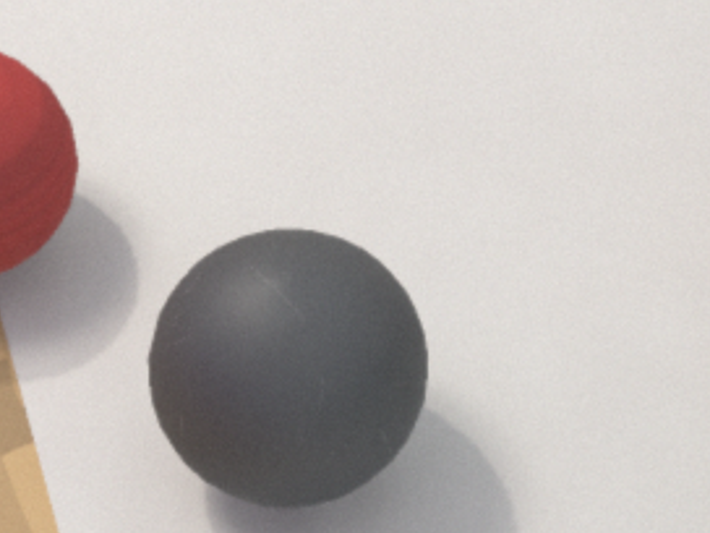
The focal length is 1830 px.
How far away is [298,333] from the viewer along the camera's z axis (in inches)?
16.24

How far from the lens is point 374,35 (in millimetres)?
569

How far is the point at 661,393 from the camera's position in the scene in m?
0.480

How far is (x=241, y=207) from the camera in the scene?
0.523m
